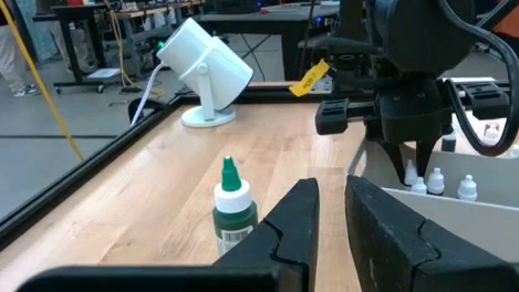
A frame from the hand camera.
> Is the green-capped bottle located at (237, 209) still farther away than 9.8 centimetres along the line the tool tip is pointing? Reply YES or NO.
YES
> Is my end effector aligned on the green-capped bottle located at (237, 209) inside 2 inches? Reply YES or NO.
NO
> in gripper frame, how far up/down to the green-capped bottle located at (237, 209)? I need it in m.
0.09 metres down
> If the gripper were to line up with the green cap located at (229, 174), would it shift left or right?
left
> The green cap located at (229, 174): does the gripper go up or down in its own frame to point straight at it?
down
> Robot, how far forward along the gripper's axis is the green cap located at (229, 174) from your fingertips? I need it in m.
0.13 metres
